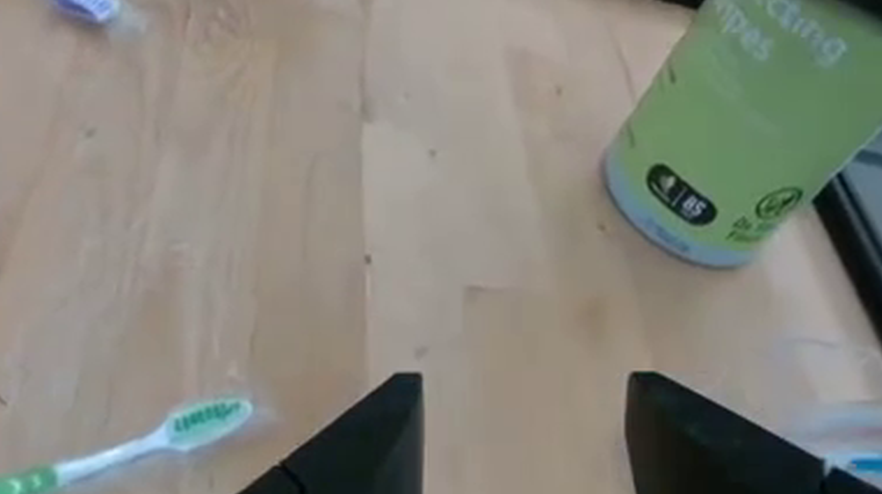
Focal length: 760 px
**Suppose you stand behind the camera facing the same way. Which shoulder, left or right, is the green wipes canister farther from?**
left

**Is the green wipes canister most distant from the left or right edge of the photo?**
left

